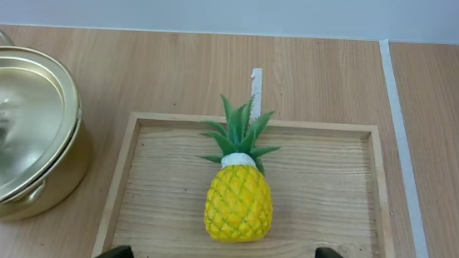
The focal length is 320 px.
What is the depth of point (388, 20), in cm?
39.8
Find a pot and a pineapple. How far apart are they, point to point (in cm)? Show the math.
Pot: pixel (41, 143), depth: about 26.8 cm
Pineapple: pixel (237, 216), depth: about 25.0 cm
Difference in the image plane: about 17.6 cm
Depth difference = 26.8 - 25.0 = 1.8 cm
Distance = sqrt(difference in the image plane^2 + depth difference^2) = sqrt(17.6^2 + 1.8^2) = 17.7 cm
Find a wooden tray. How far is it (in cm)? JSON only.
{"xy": [324, 176], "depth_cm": 32.8}
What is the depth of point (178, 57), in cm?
40.6
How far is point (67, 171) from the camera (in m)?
0.291
